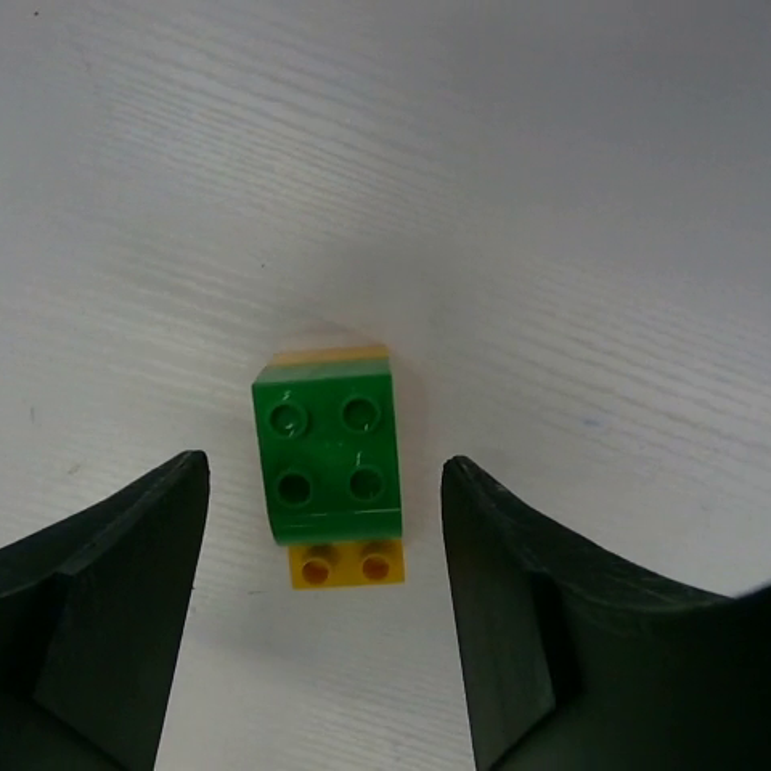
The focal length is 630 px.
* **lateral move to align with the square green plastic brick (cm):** 0.2 right
